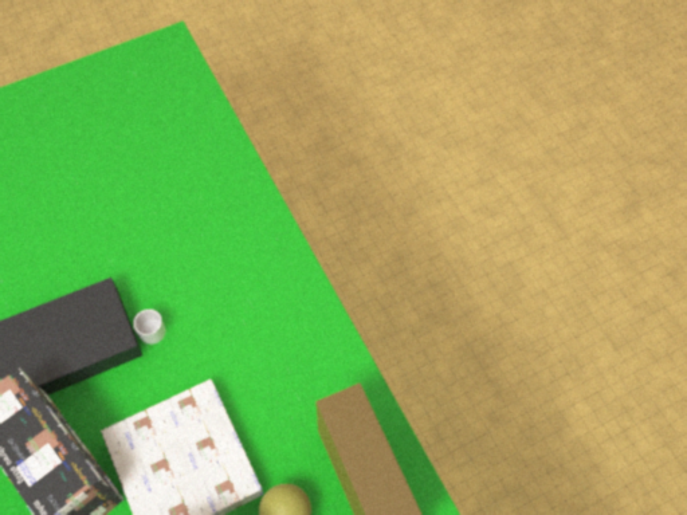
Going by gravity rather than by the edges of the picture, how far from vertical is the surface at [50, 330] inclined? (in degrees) 90°
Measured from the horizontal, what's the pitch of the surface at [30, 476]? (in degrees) 0°
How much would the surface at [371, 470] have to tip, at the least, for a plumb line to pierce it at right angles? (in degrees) 0°
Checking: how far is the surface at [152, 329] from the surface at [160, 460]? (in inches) 8 in
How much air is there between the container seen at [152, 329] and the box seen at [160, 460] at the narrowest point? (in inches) 4 in
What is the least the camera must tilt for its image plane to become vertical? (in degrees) 63°
